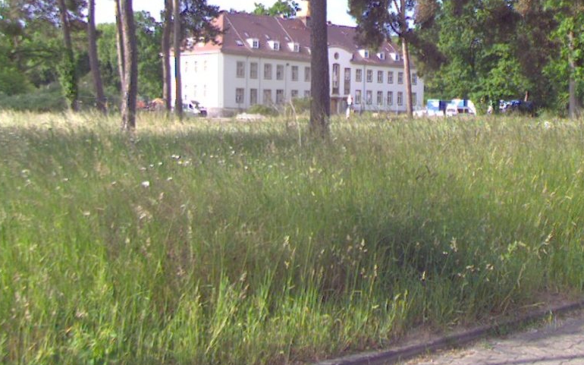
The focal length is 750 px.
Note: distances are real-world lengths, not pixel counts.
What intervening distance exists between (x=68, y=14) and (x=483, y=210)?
5494cm

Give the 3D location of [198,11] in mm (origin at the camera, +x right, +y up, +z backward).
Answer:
(-6813, 11985, -54364)

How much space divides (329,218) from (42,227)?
182 cm

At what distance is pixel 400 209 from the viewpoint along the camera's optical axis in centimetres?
526

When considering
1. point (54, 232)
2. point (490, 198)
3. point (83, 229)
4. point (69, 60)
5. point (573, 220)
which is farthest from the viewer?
point (69, 60)

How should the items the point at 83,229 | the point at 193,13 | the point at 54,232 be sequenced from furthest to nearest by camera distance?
1. the point at 193,13
2. the point at 54,232
3. the point at 83,229

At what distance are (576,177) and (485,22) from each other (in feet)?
31.4

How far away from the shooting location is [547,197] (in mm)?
6152

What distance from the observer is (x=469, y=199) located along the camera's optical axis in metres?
5.61

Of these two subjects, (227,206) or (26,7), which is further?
(26,7)

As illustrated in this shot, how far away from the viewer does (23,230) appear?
5071 mm

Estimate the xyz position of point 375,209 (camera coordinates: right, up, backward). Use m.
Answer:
(0.56, -0.17, -4.99)

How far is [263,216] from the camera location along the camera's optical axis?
196 inches

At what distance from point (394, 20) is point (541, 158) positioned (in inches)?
366

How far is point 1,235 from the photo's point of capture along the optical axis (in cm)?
486

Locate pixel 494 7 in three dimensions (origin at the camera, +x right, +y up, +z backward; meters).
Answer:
(4.27, 3.52, -15.39)

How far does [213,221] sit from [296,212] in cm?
66

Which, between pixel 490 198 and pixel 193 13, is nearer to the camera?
pixel 490 198

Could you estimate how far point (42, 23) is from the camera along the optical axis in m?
57.1

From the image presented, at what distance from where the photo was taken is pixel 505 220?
6.10 metres

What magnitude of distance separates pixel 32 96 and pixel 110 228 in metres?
74.0

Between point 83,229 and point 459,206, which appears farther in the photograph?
point 459,206

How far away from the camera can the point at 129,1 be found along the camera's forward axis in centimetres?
2524
